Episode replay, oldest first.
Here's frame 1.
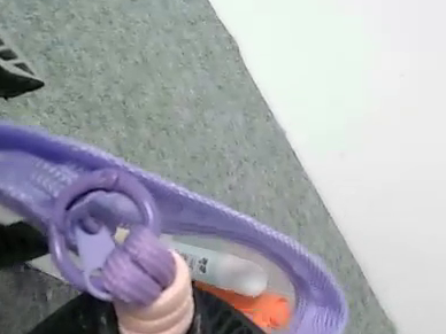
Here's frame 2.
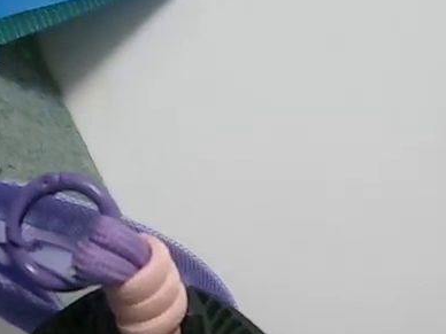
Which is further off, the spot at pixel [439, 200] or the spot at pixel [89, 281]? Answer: The spot at pixel [439, 200].
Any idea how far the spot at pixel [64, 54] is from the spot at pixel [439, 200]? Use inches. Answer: Approximately 17.3 inches.
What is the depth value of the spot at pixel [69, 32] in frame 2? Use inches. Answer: Approximately 24.3 inches.
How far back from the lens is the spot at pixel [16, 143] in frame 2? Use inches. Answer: Approximately 19.3 inches.
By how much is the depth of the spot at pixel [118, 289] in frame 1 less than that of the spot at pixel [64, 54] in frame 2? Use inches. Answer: 20.7 inches.
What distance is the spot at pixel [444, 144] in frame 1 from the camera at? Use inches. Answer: Approximately 17.1 inches.
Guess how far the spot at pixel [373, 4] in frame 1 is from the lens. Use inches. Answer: Approximately 17.7 inches.
